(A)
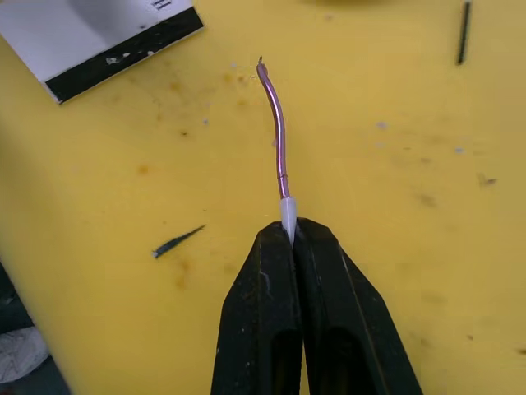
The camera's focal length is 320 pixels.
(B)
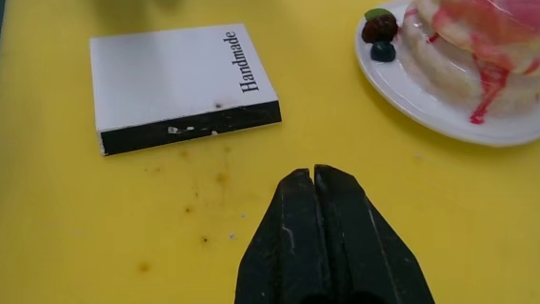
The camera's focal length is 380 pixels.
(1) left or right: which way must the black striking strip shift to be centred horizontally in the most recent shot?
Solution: right
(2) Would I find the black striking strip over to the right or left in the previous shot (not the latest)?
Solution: left
